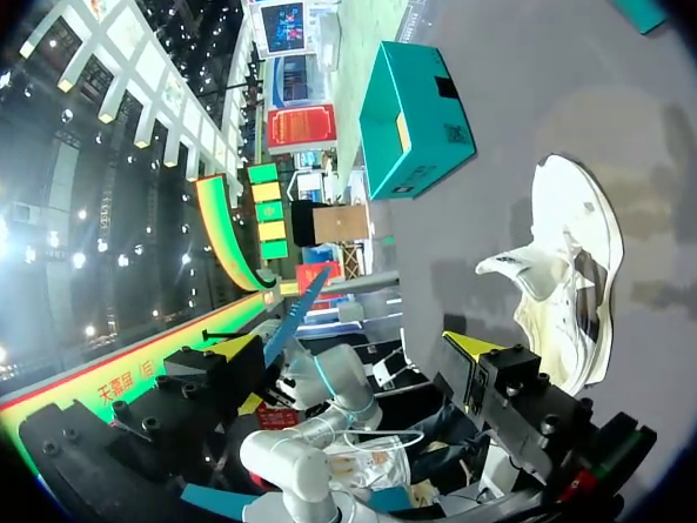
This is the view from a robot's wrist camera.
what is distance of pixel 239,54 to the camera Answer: 601.2 cm
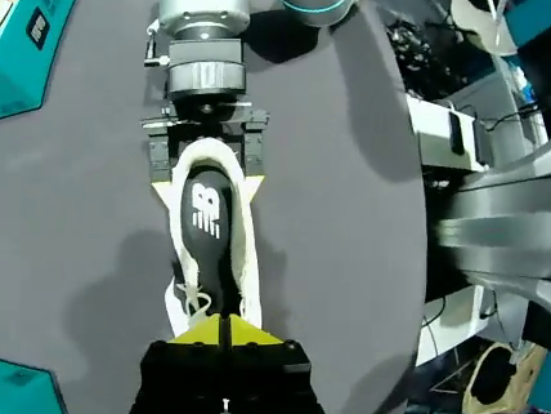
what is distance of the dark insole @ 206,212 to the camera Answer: 28.9 cm
